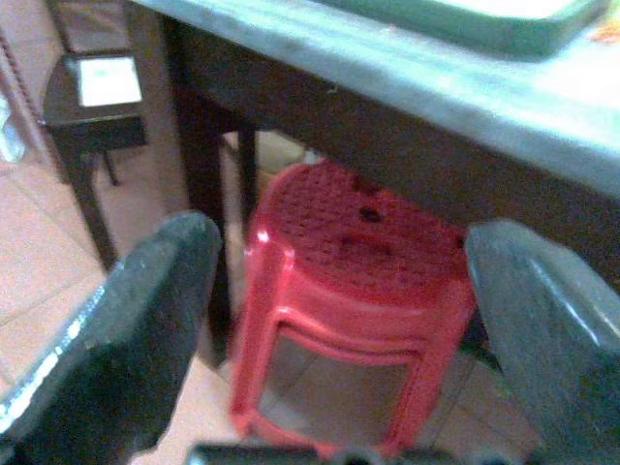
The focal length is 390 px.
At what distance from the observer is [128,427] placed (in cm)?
6.4

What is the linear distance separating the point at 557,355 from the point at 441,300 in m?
0.381

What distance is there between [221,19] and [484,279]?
23.8 centimetres

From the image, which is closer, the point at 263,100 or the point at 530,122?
the point at 530,122

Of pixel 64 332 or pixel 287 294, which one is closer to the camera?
pixel 64 332

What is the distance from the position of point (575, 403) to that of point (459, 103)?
0.499ft

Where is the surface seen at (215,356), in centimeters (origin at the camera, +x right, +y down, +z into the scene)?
(-19.1, 26.1, 79.2)

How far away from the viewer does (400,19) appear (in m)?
0.247

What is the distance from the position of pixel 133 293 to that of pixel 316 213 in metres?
0.431

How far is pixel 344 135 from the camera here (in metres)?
0.277

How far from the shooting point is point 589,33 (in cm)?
26.4

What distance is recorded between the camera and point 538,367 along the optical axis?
7.2 cm

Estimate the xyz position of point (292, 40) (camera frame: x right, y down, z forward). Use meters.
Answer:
(-0.010, -0.108, 0.225)

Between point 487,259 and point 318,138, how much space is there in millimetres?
222

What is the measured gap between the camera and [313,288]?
1.398 feet

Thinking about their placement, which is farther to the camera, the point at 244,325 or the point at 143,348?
the point at 244,325

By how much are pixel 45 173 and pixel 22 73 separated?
34.9 cm

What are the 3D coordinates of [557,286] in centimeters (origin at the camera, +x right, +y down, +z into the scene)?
(4.3, 1.0, 6.8)

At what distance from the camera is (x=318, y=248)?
452 millimetres

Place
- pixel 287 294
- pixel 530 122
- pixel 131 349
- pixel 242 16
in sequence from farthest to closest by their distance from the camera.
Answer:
pixel 287 294, pixel 242 16, pixel 530 122, pixel 131 349

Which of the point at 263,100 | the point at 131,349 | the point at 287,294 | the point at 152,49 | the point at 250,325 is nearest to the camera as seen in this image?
the point at 131,349

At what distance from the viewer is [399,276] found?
43.9cm

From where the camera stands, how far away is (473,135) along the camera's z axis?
0.189 m
